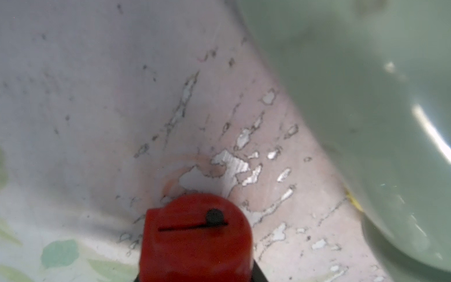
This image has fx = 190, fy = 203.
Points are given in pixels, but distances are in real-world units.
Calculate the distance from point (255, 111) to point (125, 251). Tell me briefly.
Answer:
approx 88 millimeters
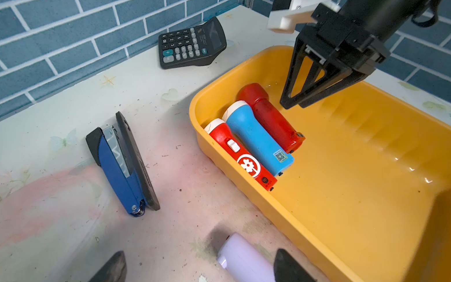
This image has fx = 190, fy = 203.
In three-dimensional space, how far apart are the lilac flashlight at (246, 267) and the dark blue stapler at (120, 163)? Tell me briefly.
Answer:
Straight line: 190 millimeters.
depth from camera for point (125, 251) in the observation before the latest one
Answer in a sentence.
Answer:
I'd estimate 91 millimeters.
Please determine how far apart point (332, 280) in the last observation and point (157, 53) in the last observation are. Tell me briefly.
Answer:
About 466 millimeters, straight-line.
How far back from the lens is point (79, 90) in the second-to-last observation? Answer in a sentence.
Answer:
Its depth is about 55 millimeters.
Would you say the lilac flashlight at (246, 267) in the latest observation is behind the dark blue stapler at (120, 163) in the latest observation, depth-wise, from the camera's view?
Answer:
No
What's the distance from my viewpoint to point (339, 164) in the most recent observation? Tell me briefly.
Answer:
Looks like 320 millimeters.
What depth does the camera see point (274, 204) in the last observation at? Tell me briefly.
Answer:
About 197 millimeters from the camera.
